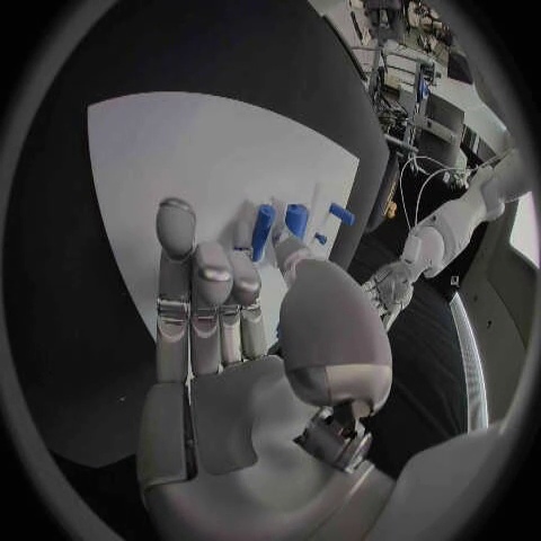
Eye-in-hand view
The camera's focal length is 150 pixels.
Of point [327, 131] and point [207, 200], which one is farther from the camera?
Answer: point [327, 131]
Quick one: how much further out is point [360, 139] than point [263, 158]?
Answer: 10.1 centimetres
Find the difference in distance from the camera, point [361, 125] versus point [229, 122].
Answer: 11.4 centimetres
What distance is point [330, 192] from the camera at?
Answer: 22.2 centimetres
